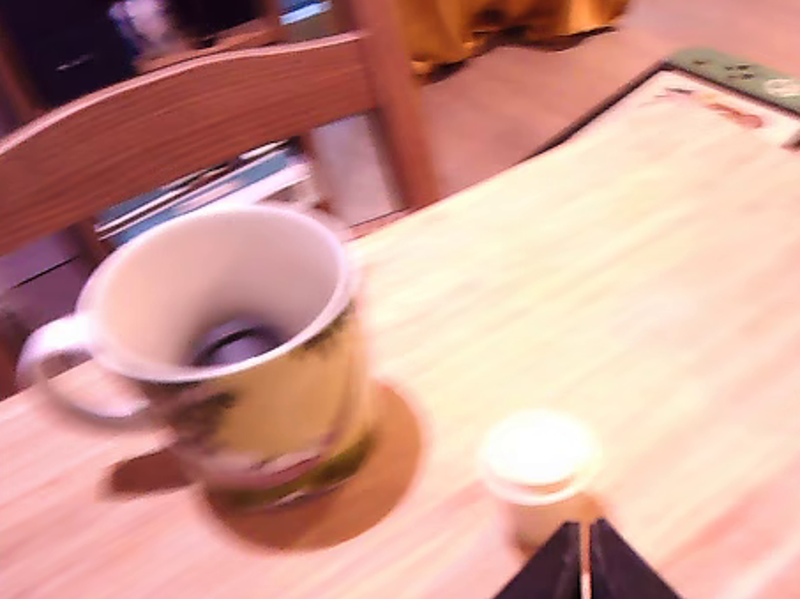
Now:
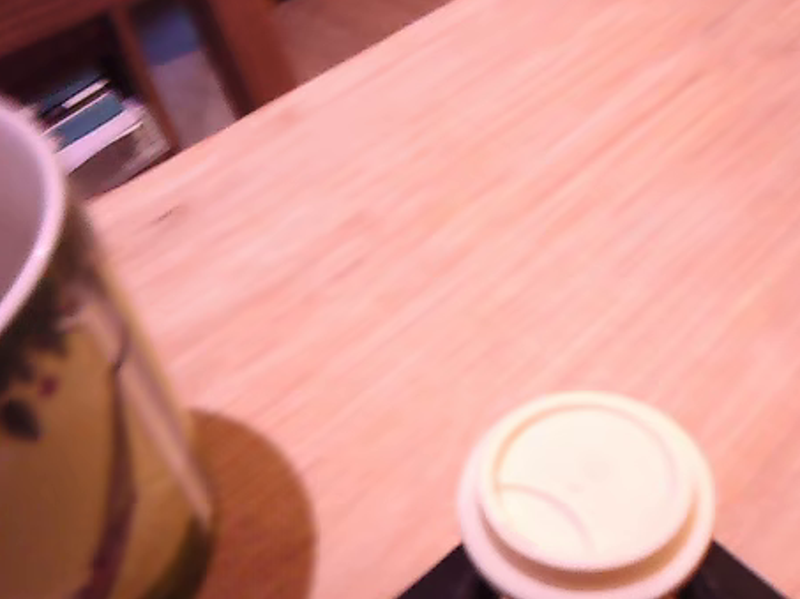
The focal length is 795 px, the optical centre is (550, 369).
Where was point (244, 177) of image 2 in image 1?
[406, 251]
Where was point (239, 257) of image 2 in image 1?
[399, 297]
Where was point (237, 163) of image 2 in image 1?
[403, 242]
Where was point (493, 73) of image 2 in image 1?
[564, 202]
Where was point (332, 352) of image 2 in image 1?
[445, 356]
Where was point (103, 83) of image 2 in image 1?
[277, 144]
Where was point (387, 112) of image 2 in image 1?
[495, 220]
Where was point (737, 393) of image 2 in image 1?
[666, 406]
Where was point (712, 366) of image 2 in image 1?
[656, 391]
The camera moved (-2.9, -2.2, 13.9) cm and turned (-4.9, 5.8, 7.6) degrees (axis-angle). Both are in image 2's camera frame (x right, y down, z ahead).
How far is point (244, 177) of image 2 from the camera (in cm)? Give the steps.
Same point in image 1: (406, 251)
Lens distortion: small
Without the rotation = (406, 251) rotated by (4.9, -5.8, -7.6) degrees = (298, 203)
Shift in x = 298 - 244 = 54 px
Pixels from centre = 298 - 550 = -252 px
Depth = (focal length * move right - pixels from centre * move ahead) / shift = (795 * (-2.9) - (-252) * 13.9) / 54 = (-2305.5 - (-3502.8)) / 54 = 1197.3 / 54 = 22.2 cm
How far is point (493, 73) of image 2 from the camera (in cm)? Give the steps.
Same point in image 1: (564, 202)
Lens distortion: small
Without the rotation = (564, 202) rotated by (4.9, -5.8, -7.6) degrees = (456, 134)
Shift in y = 134 - 73 = 61 px
Pixels from centre = 134 - 369 = -235 px
Depth = (focal length * move down - pixels from centre * move ahead) / shift = (795 * (-2.2) - (-235) * 13.9) / 61 = (-1749 - (-3266.5)) / 61 = 1517.5 / 61 = 24.9 cm
